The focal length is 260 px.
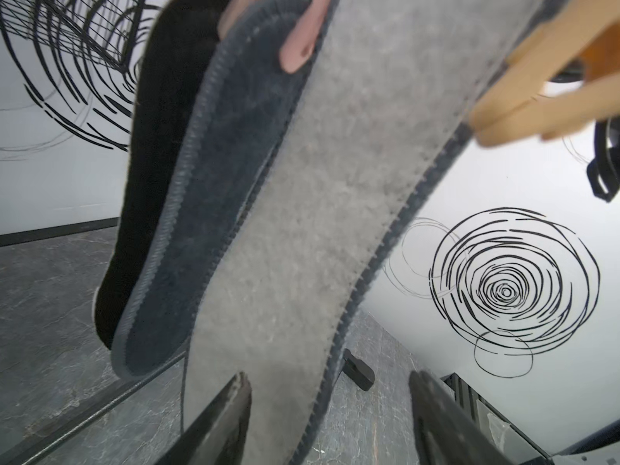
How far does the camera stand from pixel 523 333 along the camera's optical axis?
21.55 inches

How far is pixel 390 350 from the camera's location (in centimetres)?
58.0

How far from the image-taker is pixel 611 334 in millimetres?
477

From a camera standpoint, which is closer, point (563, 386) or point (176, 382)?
point (176, 382)

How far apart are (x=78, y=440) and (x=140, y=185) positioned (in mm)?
280

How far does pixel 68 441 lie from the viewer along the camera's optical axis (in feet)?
0.842

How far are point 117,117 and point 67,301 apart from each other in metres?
0.270

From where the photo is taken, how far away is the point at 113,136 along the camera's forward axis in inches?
17.87

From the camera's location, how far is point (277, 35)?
0.329ft

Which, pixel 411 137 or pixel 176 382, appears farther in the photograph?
pixel 176 382

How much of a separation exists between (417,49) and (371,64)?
1.4 centimetres

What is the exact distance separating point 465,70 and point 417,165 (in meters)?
0.026

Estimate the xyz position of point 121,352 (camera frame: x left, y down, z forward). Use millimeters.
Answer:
(113, 68, 165)

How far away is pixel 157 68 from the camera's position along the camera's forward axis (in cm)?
10.9

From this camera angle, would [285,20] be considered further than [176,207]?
No

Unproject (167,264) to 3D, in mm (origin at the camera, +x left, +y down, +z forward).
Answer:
(76, 16, 145)

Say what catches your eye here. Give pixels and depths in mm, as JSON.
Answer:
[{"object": "pegged grey insole", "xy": [302, 241], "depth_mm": 105}]

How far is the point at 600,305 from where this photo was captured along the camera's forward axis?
477 millimetres
